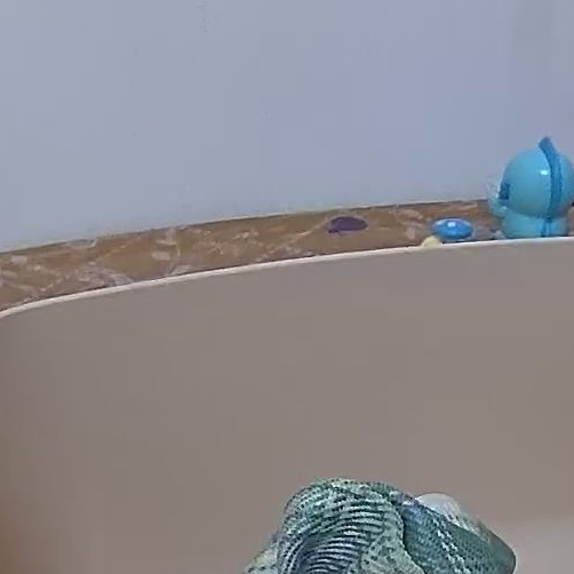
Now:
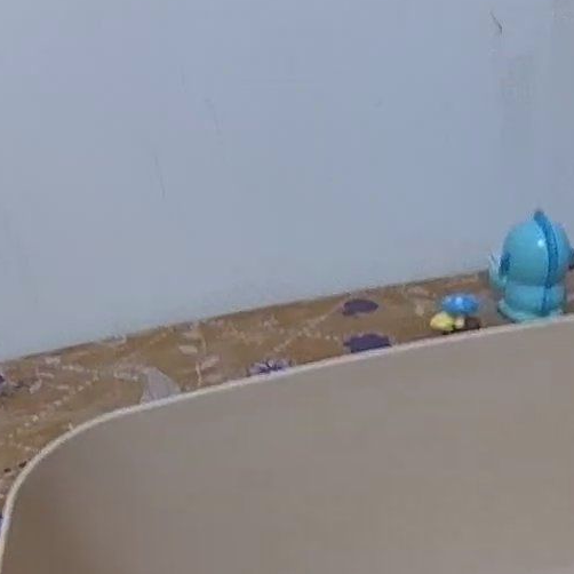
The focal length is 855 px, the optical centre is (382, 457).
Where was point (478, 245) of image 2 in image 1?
[478, 175]
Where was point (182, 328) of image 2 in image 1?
[157, 234]
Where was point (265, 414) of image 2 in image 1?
[199, 318]
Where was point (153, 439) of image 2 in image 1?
[69, 338]
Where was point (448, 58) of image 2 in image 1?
out of view
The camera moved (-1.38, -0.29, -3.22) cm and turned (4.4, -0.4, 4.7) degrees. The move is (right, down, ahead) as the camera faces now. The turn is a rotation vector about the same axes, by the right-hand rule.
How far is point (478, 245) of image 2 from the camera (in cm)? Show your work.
Match in image 1: (478, 175)
Lens distortion: too large to triangulate
Depth ≈ 59.8 cm
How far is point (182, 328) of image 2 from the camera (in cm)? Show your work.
Match in image 1: (157, 234)
Lens distortion: too large to triangulate
Depth ≈ 54.0 cm
